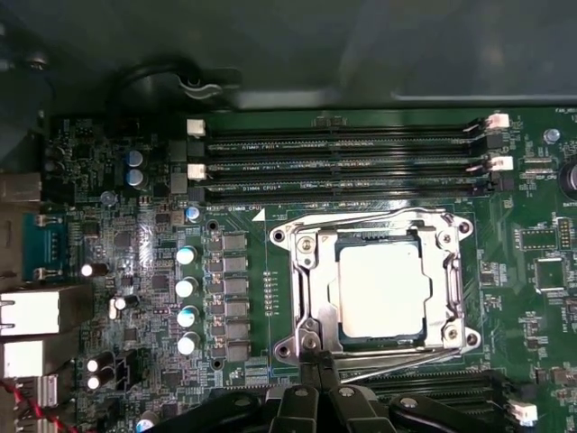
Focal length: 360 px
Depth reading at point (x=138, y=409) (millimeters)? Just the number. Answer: 167
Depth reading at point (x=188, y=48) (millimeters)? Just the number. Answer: 129
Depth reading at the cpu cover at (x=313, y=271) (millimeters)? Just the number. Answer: 170
